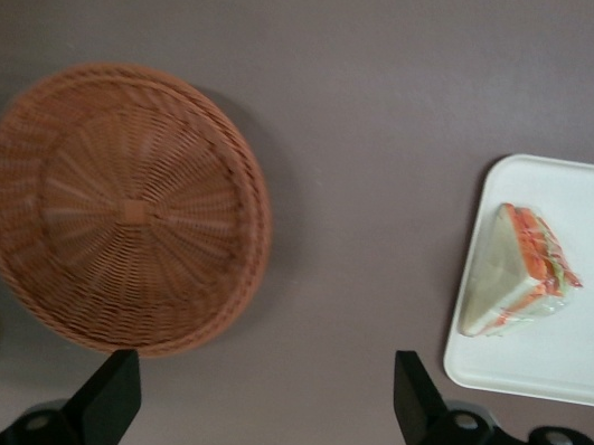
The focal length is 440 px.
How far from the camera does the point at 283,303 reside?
0.490m

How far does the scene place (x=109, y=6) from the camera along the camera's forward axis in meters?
0.430

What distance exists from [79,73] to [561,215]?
0.493 meters

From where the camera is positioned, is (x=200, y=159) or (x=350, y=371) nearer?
(x=200, y=159)

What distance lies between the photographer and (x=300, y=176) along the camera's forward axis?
456 mm

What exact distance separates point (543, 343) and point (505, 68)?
0.301m

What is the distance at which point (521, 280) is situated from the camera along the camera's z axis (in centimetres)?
36.9

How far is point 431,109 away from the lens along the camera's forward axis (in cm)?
43.2

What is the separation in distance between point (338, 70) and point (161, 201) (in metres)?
0.228

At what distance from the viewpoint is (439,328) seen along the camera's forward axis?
48.5cm

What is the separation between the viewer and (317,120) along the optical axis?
442 mm

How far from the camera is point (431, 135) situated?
1.438 ft

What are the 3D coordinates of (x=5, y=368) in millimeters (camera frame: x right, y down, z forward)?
(-356, 178, 534)

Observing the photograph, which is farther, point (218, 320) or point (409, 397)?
point (218, 320)

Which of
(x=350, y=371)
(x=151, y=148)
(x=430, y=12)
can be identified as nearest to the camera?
(x=430, y=12)

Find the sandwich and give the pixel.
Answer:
[518, 272]

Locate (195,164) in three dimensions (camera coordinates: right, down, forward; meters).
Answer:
(-0.105, -0.060, 0.448)

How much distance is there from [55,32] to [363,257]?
0.395 m

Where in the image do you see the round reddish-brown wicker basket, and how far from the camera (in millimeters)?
(126, 205), 466 millimeters
